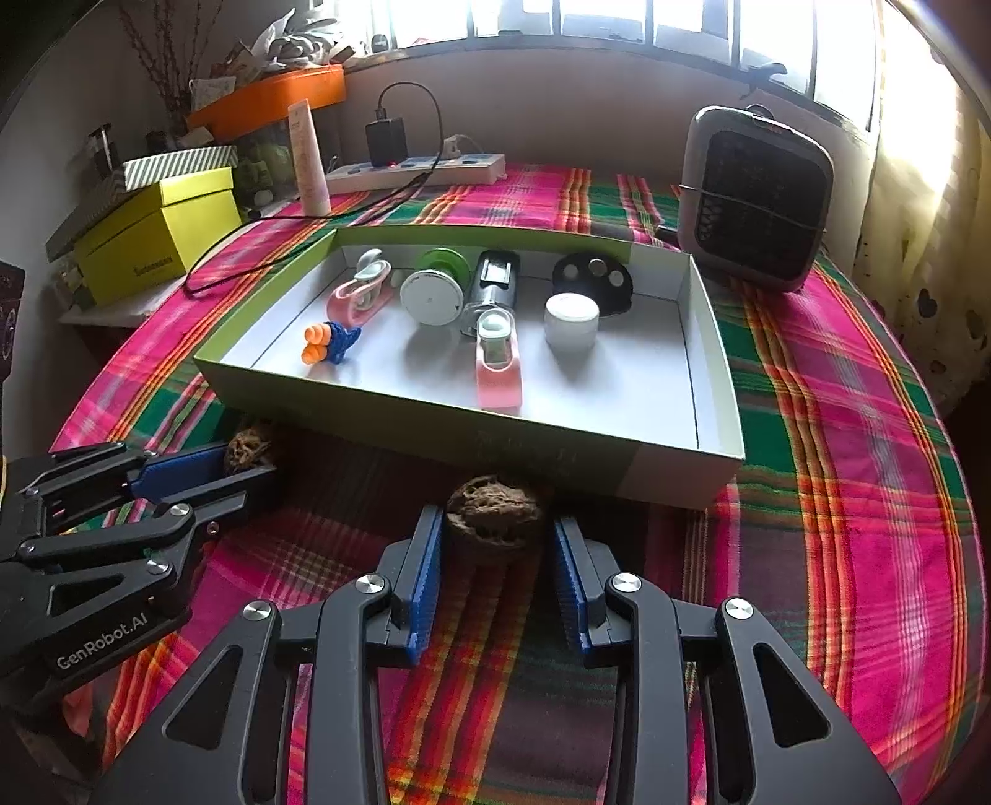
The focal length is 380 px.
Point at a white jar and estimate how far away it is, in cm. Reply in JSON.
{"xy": [571, 319], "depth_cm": 17.3}
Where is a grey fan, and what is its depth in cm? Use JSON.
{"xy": [756, 199], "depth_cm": 18.5}
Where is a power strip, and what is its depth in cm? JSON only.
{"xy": [415, 171], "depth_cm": 39.0}
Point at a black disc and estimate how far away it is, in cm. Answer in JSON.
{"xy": [592, 279], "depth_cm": 19.8}
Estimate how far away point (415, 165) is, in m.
0.400
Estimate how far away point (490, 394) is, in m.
0.152
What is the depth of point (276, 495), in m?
0.131
